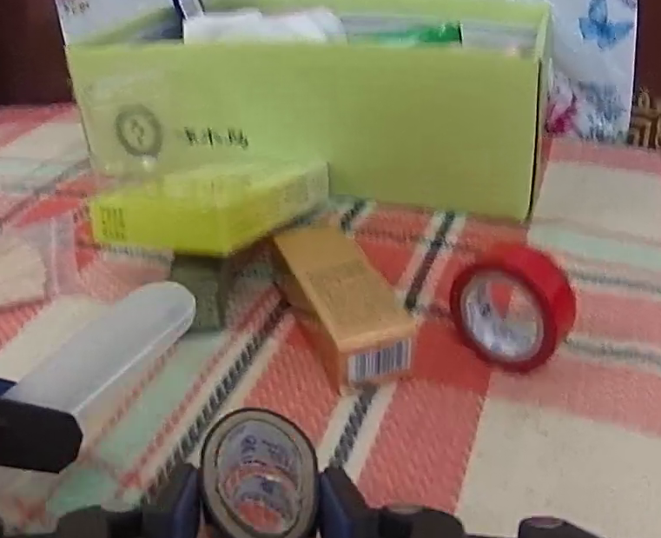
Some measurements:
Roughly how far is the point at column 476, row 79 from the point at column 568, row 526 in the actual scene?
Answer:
~9.6 inches
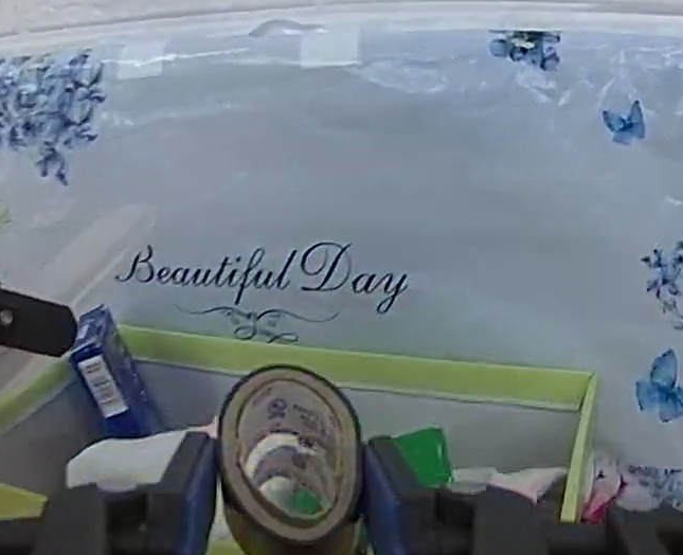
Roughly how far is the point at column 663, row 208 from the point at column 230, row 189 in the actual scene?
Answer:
~8.5 inches
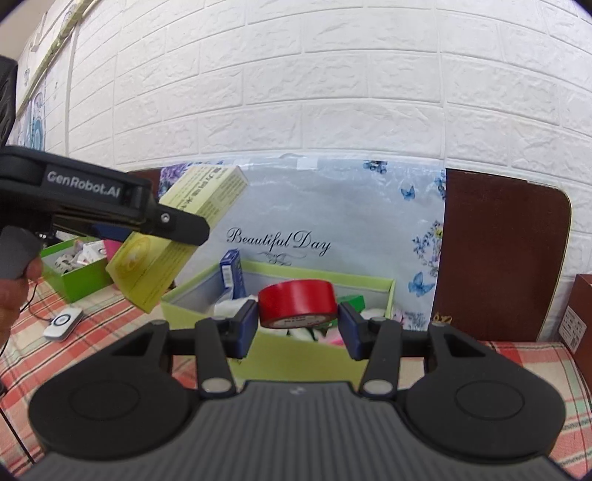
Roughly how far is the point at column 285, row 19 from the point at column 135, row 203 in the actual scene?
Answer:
~16.0 inches
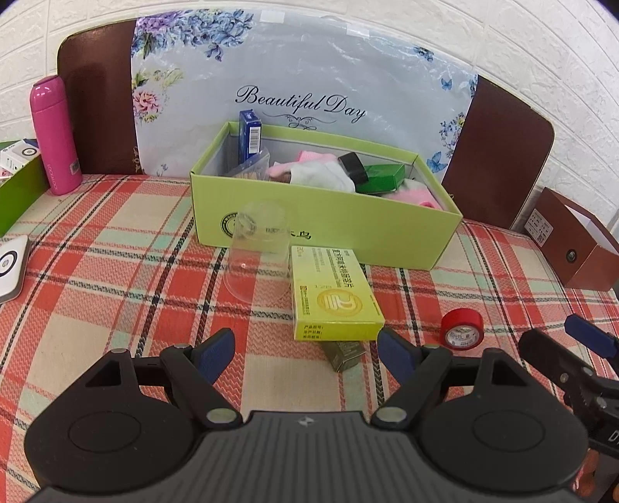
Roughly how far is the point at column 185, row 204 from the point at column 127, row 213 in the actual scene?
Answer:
~3.2 inches
